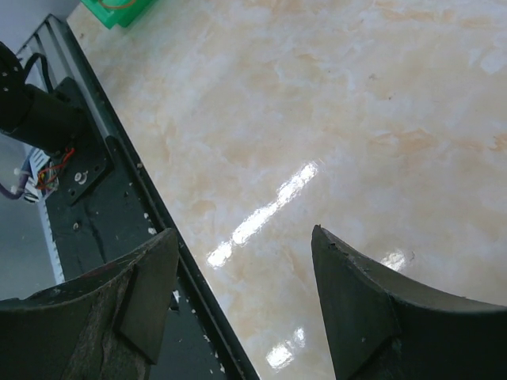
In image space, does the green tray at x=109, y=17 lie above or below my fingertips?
above
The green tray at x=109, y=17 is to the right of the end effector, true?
no
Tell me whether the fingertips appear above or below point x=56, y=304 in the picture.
above
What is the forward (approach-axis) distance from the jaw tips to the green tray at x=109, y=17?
about 31.9 cm
